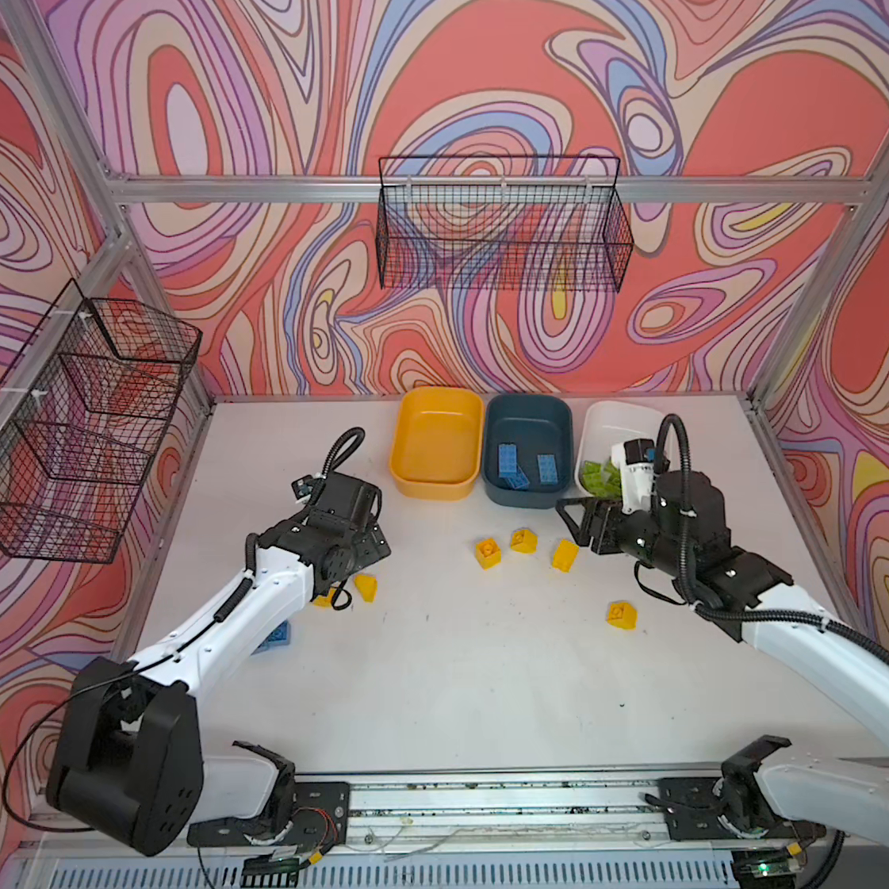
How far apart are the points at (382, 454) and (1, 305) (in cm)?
61.1
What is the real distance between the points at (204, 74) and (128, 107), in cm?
12.9
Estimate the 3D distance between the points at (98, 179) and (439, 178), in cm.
52.5
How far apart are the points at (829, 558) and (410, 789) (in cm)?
82.6
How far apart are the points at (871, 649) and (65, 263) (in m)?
1.090
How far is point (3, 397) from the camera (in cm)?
71.3
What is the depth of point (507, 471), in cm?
107.2
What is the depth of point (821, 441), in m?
1.078
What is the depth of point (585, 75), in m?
0.848
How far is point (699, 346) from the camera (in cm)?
120.3
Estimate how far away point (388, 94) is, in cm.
85.6
